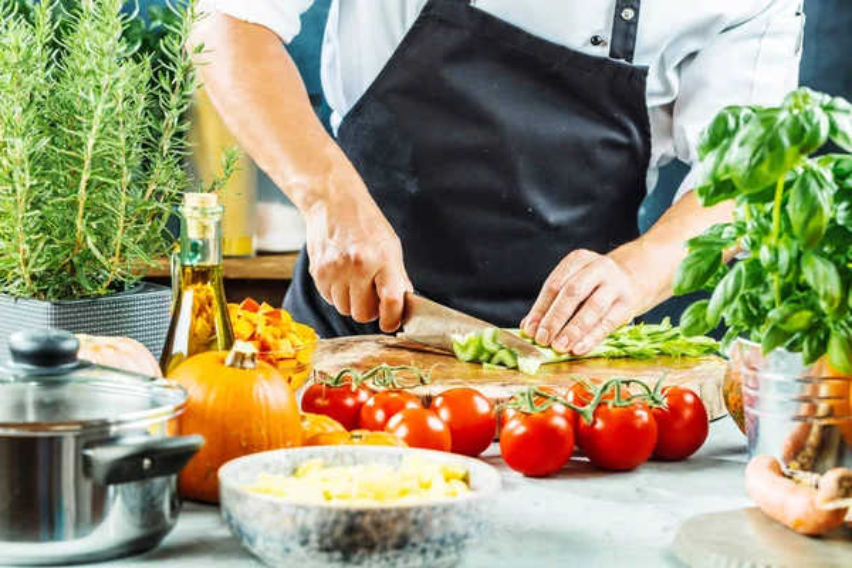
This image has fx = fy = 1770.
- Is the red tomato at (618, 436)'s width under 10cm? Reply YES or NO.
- YES.
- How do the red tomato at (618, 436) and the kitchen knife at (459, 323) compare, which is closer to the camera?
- the red tomato
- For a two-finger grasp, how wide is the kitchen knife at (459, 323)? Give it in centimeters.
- The kitchen knife at (459, 323): about 4.6cm.
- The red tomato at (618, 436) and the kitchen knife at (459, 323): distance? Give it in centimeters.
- Just about 52.7cm.
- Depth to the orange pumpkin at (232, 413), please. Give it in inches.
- Roughly 51.5in.
